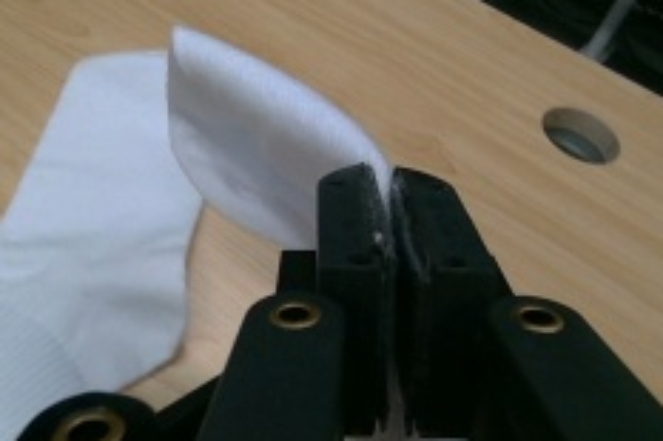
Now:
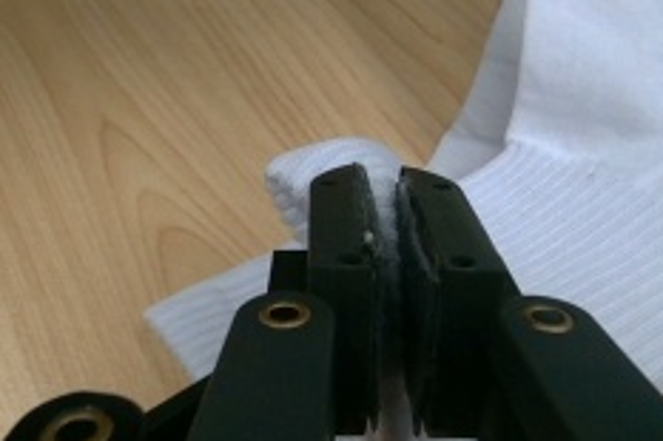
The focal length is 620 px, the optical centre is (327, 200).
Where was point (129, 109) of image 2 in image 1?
out of view
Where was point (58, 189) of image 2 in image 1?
out of view
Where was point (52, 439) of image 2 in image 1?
on the gripper
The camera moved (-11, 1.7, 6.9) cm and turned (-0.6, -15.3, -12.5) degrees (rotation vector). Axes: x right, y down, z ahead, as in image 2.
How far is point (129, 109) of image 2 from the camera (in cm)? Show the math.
In image 1: out of view, so can't triangulate
Depth: about 20.3 cm
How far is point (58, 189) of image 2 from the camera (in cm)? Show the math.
In image 1: out of view, so can't triangulate
Depth: about 18.1 cm
